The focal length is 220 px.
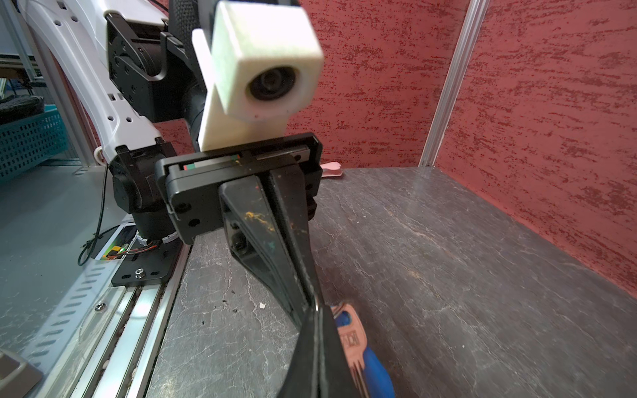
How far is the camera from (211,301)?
11.81 inches

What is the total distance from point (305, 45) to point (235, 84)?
2.8cm

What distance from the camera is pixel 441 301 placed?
32.9 cm

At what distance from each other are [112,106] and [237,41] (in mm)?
324

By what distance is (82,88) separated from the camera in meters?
0.28

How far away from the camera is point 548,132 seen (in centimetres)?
48.5

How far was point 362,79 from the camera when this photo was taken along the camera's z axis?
2.124 feet

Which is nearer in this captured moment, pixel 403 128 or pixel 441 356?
pixel 441 356

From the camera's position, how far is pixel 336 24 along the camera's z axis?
1.864ft

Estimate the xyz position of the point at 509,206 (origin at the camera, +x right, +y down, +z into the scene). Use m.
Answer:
(0.499, 0.027, 0.571)

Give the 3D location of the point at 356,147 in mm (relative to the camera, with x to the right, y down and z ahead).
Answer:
(140, -149, 748)

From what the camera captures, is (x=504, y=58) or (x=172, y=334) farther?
(x=504, y=58)

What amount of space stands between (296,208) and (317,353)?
2.61 inches

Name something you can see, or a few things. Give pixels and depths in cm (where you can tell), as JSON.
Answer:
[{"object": "teal basket", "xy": [31, 137]}, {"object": "key", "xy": [353, 341], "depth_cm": 9.8}]

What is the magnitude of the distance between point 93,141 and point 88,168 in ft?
0.21

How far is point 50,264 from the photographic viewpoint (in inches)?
12.75

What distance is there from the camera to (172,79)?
0.609 ft

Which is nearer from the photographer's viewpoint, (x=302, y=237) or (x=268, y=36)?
(x=268, y=36)
